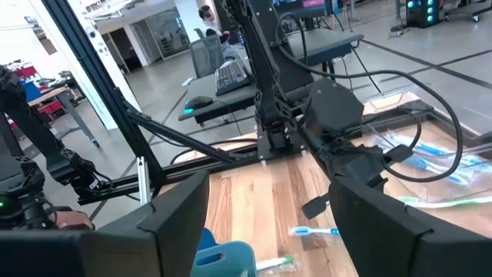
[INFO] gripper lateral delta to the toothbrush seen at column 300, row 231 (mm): right: 86
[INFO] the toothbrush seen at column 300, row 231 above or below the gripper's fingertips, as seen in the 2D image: below
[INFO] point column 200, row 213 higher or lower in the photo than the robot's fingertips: lower
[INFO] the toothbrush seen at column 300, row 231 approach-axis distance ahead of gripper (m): 0.26
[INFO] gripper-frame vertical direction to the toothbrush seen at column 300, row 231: down
